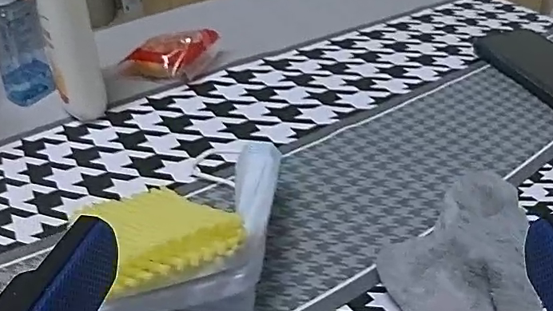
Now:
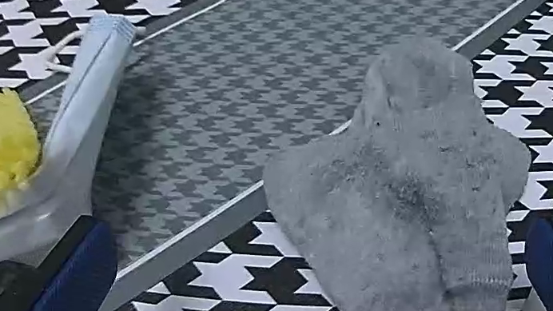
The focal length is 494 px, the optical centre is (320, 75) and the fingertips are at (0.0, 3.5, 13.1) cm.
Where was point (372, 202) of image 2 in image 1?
[453, 276]
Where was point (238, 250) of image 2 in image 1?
[357, 310]
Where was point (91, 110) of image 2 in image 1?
[266, 209]
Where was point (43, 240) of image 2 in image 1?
[232, 291]
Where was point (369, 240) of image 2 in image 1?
[450, 300]
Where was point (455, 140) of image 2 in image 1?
[509, 235]
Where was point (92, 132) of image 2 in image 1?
[266, 224]
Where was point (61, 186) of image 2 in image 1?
[252, 258]
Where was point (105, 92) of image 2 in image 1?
[271, 198]
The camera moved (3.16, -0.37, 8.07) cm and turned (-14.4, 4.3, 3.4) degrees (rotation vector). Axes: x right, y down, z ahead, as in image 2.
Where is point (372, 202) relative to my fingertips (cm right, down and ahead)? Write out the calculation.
Match in image 1: (453, 276)
Lens distortion: too large to triangulate
Depth by eye ≈ 13.6 cm
Right of the camera = (x - centre x) · depth / focal length = (372 - 320) · 13.6 / 494 = 1.4 cm
Down from the camera = (y - centre y) · depth / focal length = (202 - 75) · 13.6 / 494 = 3.5 cm
Offset = (right, down, depth) - fingertips = (1.4, 3.5, 13.6) - (0.0, 3.5, 13.1) = (1.4, 0.0, 0.5) cm
Between the fingers? yes
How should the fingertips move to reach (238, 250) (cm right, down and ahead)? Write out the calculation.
Match in image 1: (357, 310)
Lens distortion: too large to triangulate
Depth by eye ≈ 14.9 cm
Right of the camera ≈ -2.6 cm
Down from the camera ≈ 5.6 cm
Offset = (right, down, depth) - fingertips = (-2.6, 5.6, 14.9) - (0.0, 3.5, 13.1) = (-2.6, 2.1, 1.8) cm
Between the fingers? no
